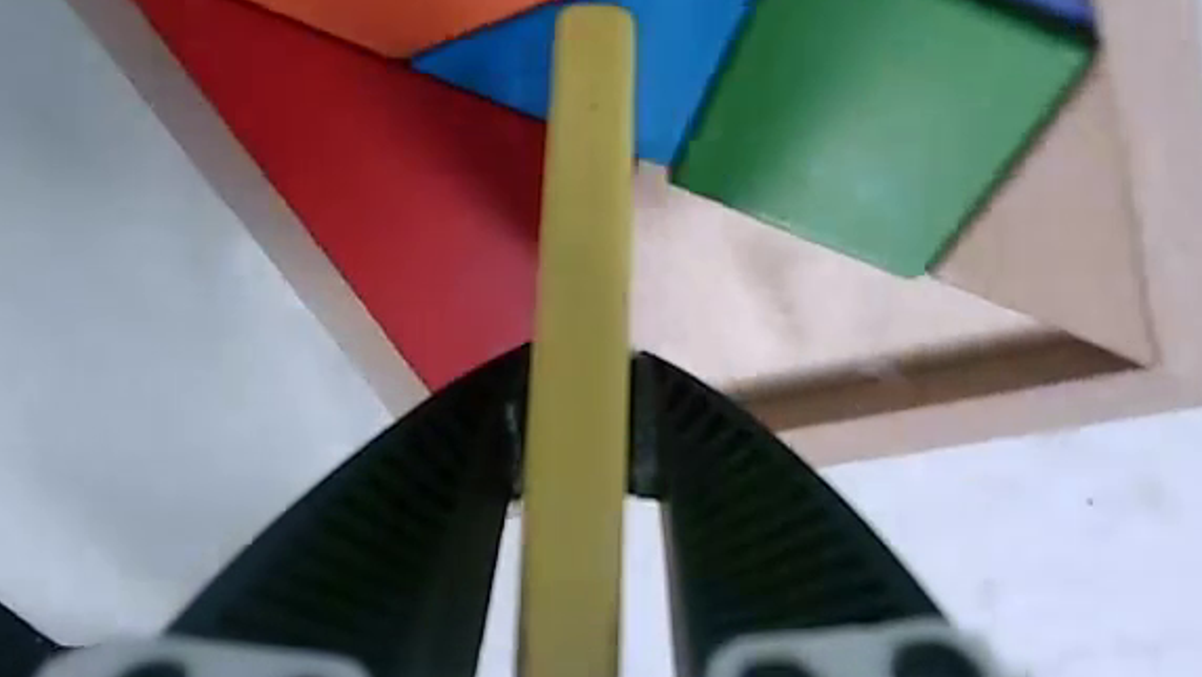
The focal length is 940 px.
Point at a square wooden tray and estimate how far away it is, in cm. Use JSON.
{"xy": [1081, 303], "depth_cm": 13.0}
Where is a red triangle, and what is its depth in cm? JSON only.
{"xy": [412, 177], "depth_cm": 13.6}
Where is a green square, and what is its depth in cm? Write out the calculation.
Location: (879, 93)
Opposite edges: (734, 46), (1009, 162)
Apparent span = √((1009 − 734)² + (162 − 46)²) = 298 px
Actual span ≈ 3.8 cm
Distance = focal length × actual span ÷ apparent span = 940 × 3.8 ÷ 298 = 12.0 cm
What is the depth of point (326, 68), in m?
0.13
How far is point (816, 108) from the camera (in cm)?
11.7
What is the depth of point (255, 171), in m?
0.14
